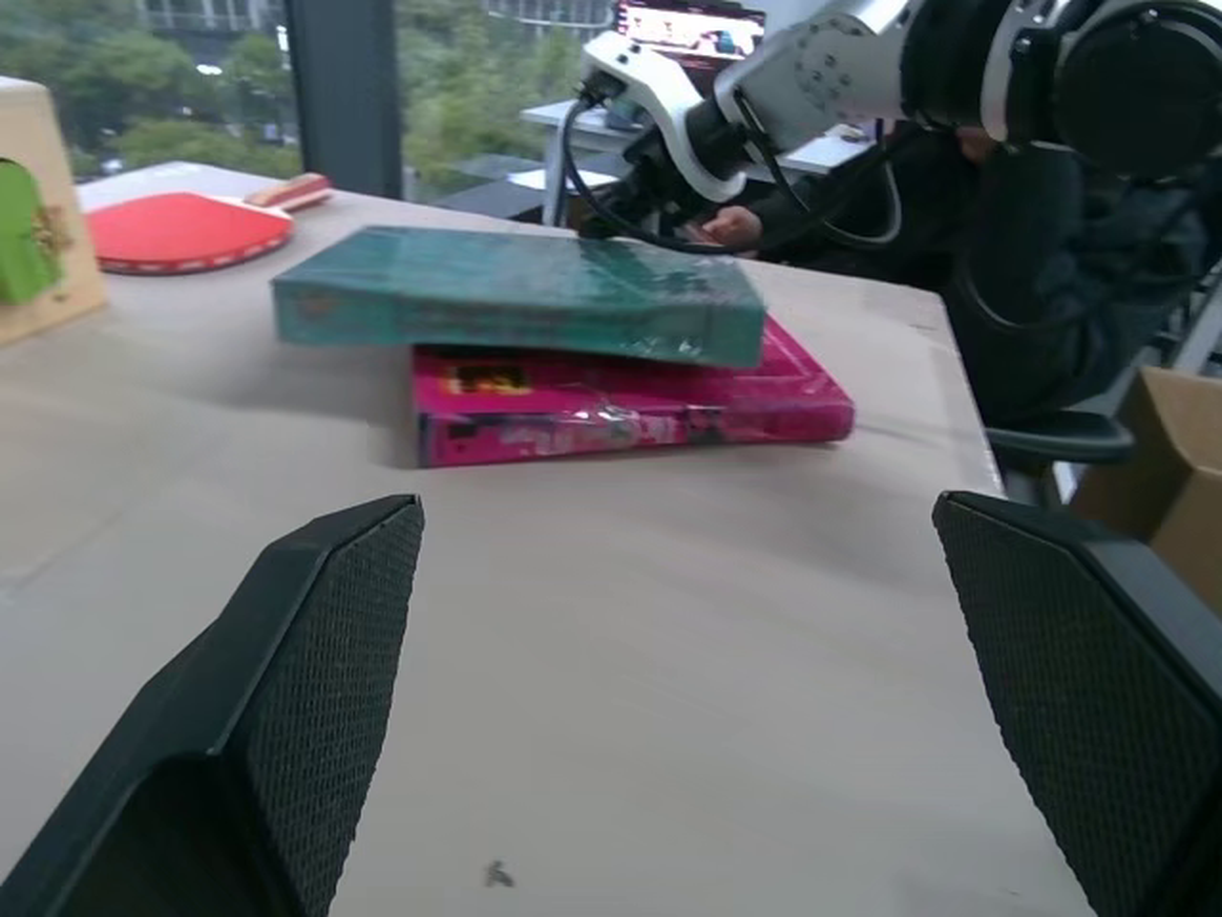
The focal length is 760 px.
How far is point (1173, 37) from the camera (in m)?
0.271
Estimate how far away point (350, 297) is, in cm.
36.0
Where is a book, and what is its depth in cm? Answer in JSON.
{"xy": [489, 405], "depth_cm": 35.6}
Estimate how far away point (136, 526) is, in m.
0.300
